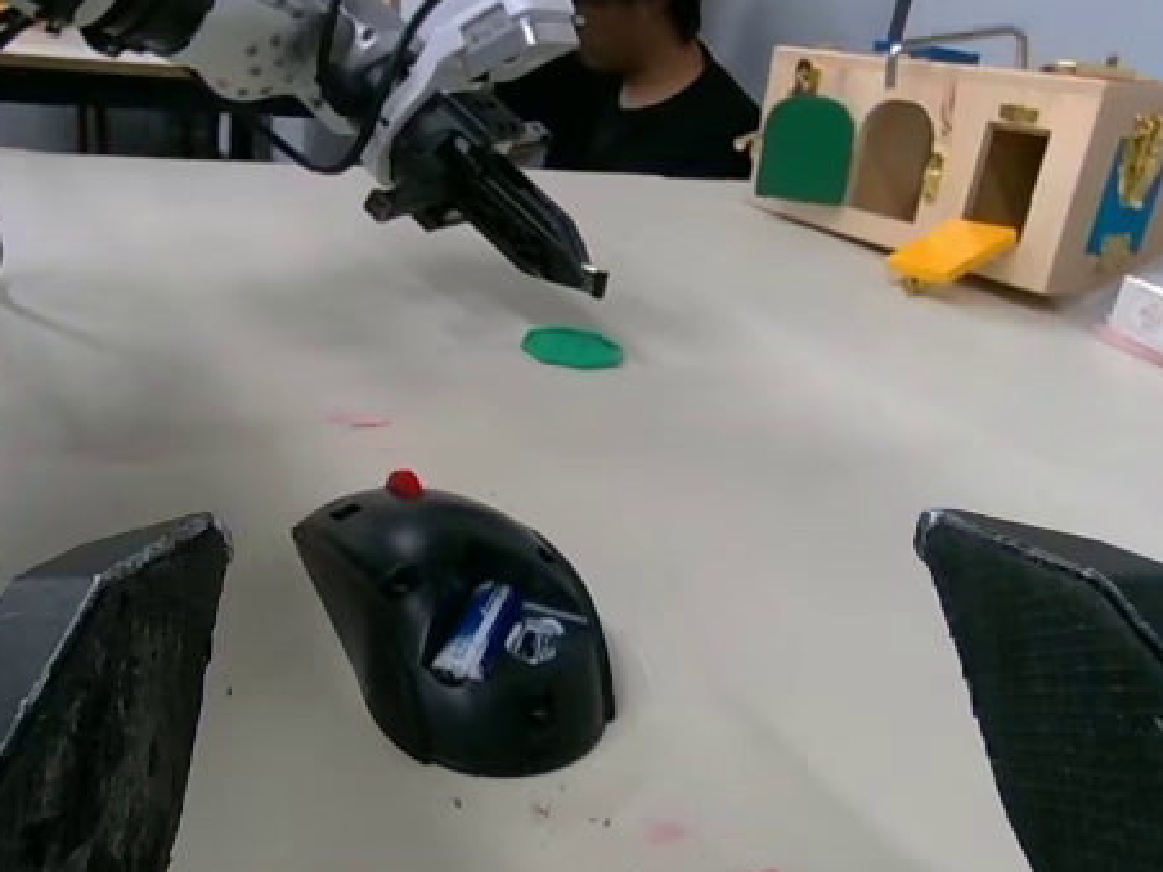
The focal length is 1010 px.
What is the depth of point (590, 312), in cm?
54.1
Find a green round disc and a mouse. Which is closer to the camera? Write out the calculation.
Green round disc: pixel (557, 345), depth ≈ 47.3 cm
Mouse: pixel (464, 618), depth ≈ 24.0 cm
Compare the depths: 24.0 < 47.3
Answer: mouse
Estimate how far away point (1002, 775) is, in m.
0.090
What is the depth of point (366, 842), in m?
0.199
